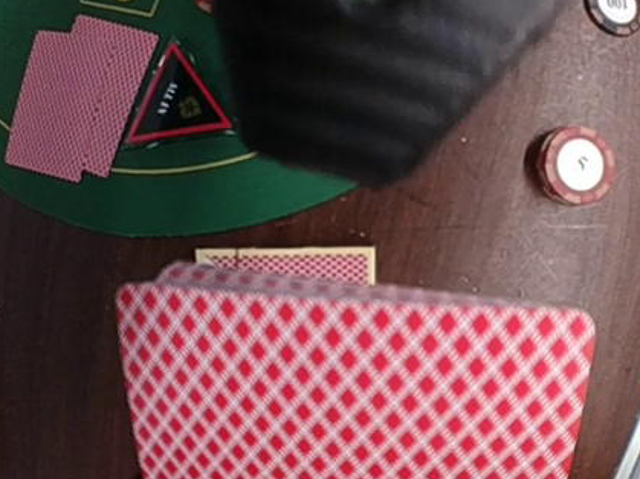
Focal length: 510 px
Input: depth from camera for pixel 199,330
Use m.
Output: 0.065
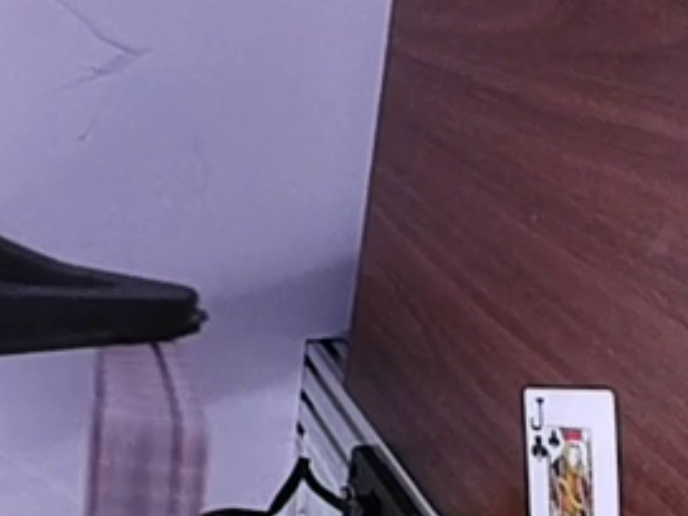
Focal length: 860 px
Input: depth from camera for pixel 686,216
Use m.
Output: 0.279
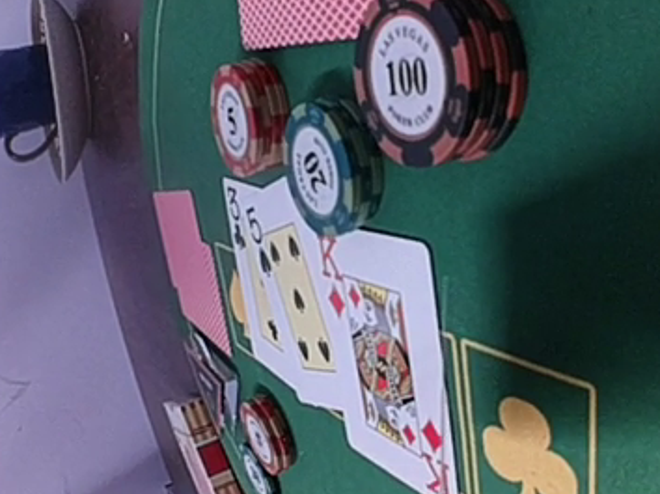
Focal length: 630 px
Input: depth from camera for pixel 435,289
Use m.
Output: 0.162
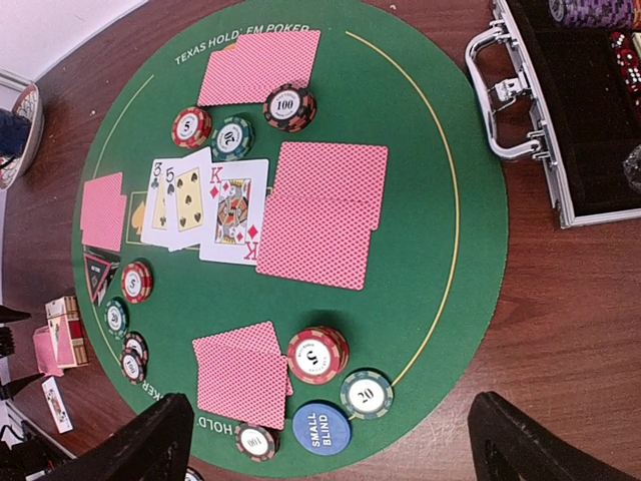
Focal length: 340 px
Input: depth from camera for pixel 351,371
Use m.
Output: 0.240
